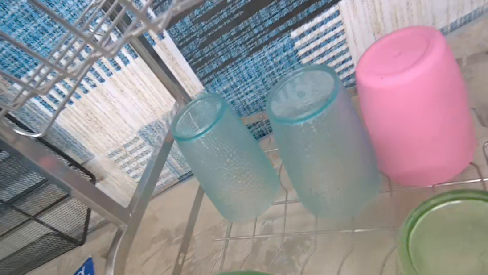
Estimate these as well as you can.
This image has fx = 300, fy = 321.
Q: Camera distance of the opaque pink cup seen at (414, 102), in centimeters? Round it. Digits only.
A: 21
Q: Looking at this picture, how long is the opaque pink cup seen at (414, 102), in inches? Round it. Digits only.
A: 5
